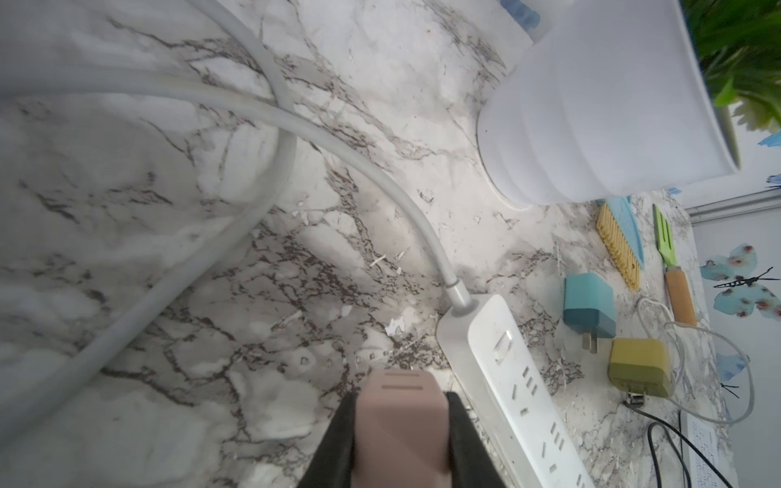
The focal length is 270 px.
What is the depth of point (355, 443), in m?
0.07
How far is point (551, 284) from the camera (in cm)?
24.6
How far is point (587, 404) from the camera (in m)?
0.25
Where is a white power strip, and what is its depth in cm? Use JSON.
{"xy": [481, 339], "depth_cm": 15.0}
